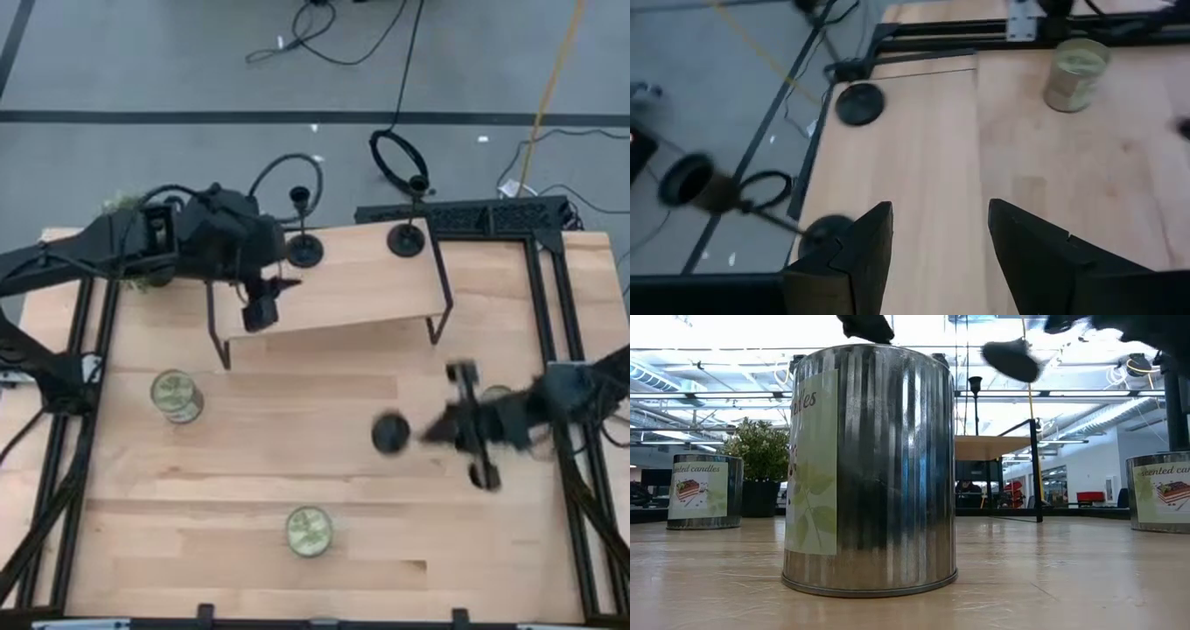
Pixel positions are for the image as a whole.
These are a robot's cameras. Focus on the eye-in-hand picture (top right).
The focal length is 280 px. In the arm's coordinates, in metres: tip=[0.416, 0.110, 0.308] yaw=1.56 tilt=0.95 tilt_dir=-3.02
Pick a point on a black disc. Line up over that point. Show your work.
Black disc: pixel (859, 103)
Going straight down, the gripper lands at: (960, 285)
Gap right in the picture ≈ -0.106 m
Gap up in the picture ≈ 0.214 m
Picture right, in the arm's axes = (cos(yaw), sin(yaw)) = (cos(1.56), sin(1.56)) = (0.011, 1.000)
Picture up, in the arm's axes = (-sin(yaw), cos(yaw)) = (-1.000, 0.011)
Move = gap right × picture right + gap up × picture up = -0.106 × (0.011, 1.000) + 0.214 × (-1.000, 0.011) = (-0.215, -0.104) m
New position = tip + move = (0.416, 0.110) + (-0.215, -0.104) = (0.201, 0.006) m
Length of the move = √((-0.215)² + (-0.104)²) = 0.239 m
Lined up before the move (within 0.02 m)? 0.239 ≥ 0.02, so no
